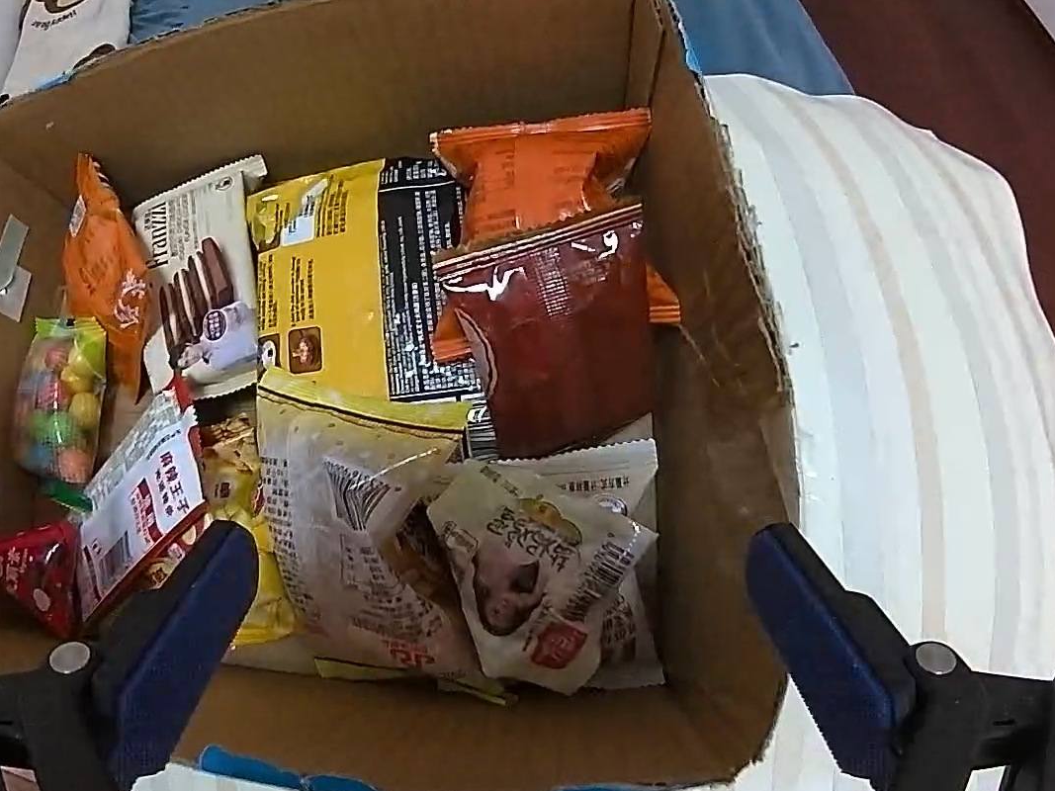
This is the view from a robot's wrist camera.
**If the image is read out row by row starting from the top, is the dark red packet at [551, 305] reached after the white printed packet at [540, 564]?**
no

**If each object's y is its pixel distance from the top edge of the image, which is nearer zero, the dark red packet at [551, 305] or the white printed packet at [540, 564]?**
the dark red packet

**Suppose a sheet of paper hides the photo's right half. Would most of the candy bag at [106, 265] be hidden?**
no

